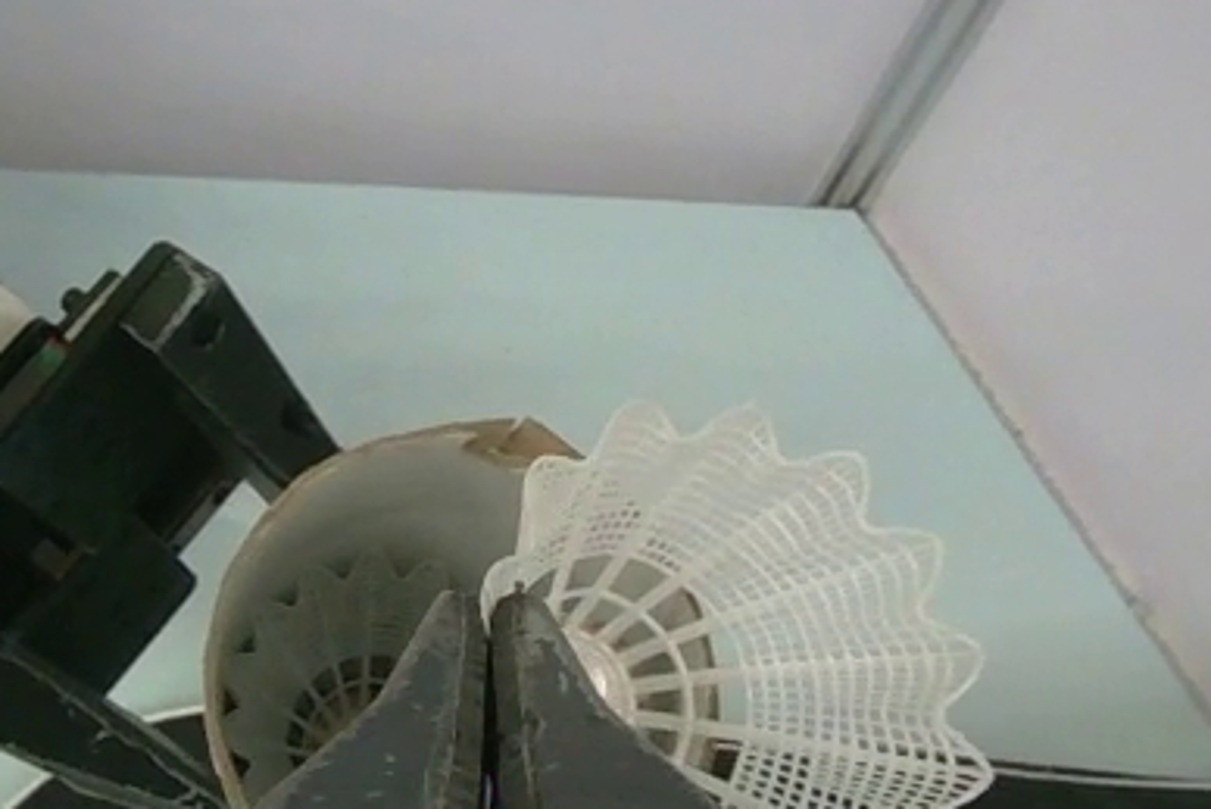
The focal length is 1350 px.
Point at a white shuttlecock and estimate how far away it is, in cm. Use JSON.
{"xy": [310, 660], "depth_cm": 18.4}
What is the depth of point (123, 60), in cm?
76.9
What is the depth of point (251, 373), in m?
0.29
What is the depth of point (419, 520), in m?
0.18
